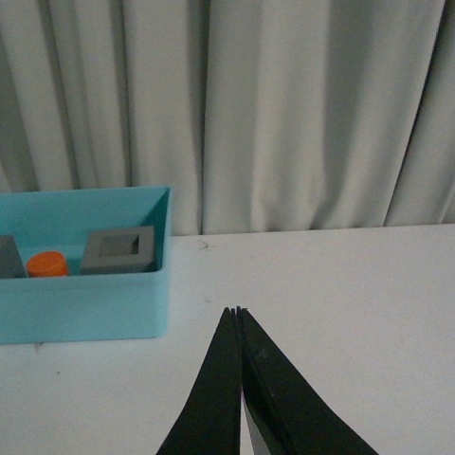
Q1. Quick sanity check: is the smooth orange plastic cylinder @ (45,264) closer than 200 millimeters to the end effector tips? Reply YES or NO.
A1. NO

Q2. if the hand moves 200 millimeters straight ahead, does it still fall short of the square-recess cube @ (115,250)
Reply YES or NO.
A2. YES

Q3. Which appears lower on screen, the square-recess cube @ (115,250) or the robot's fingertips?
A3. the robot's fingertips

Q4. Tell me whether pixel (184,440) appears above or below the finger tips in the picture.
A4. below

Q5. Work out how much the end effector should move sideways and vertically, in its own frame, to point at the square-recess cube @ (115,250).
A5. left 107 millimeters, down 197 millimeters

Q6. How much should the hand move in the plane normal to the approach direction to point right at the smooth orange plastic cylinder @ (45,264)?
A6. left 190 millimeters, down 201 millimeters

